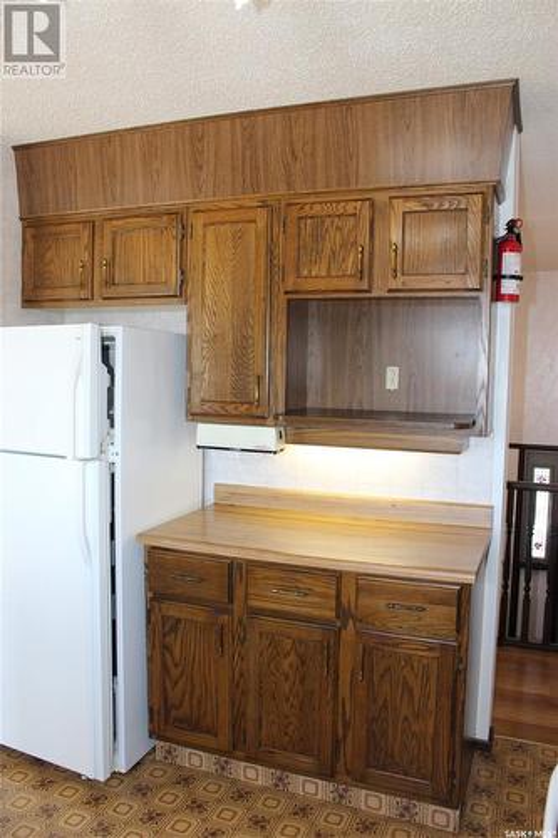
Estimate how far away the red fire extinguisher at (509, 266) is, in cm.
242.2
